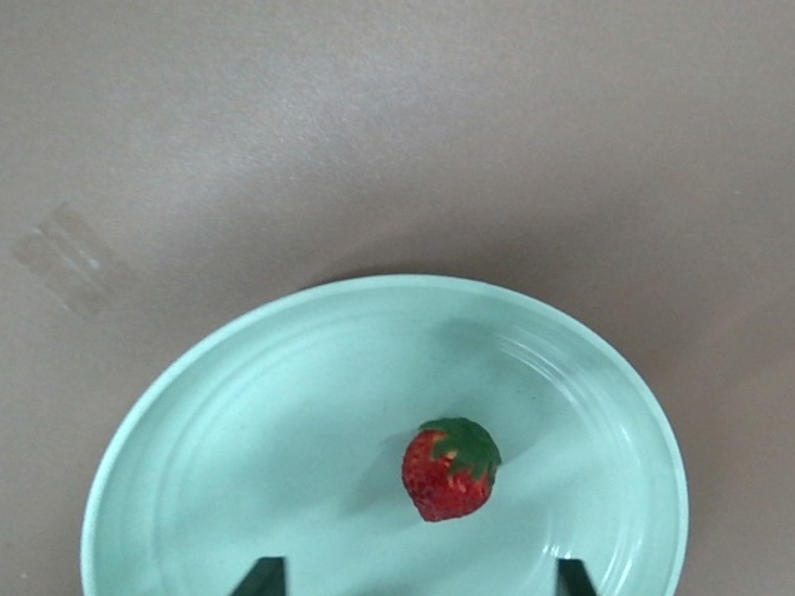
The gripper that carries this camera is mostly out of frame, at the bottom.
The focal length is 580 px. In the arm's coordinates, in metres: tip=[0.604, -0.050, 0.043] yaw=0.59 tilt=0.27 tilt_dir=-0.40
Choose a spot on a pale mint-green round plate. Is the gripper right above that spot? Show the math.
Pale mint-green round plate: at (260, 449)
Spot straight below the gripper: (410, 496)
Error right in the image: about -0.049 m
Error up in the image: about 0.023 m
Image right, in the arm's axes = (cos(yaw), sin(yaw)) = (cos(0.59), sin(0.59)) = (0.831, 0.556)
Image up, in the arm's axes = (-sin(yaw), cos(yaw)) = (-0.556, 0.831)
Move = error right * image right + error up * image up = -0.049 * (0.831, 0.556) + 0.023 * (-0.556, 0.831) = (-0.054, -0.008) m
Target = tip + move = (0.604, -0.050) + (-0.054, -0.008) = (0.550, -0.058) m
Distance to move = sqrt((-0.054)^2 + (-0.008)^2) = 0.055 m
Lined up (within 0.02 m)? 0.055 >= 0.02, so no
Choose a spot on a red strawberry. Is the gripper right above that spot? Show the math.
Red strawberry: at (450, 460)
Spot straight below the gripper: (410, 496)
Error right in the image: about 0.012 m
Error up in the image: about 0.025 m
Image right, in the arm's axes = (cos(yaw), sin(yaw)) = (cos(0.59), sin(0.59)) = (0.831, 0.556)
Image up, in the arm's axes = (-sin(yaw), cos(yaw)) = (-0.556, 0.831)
Move = error right * image right + error up * image up = 0.012 * (0.831, 0.556) + 0.025 * (-0.556, 0.831) = (-0.004, 0.027) m
Target = tip + move = (0.604, -0.050) + (-0.004, 0.027) = (0.600, -0.023) m
Distance to move = sqrt((-0.004)^2 + 0.027^2) = 0.027 m
Lined up (within 0.02 m)? 0.027 >= 0.02, so no
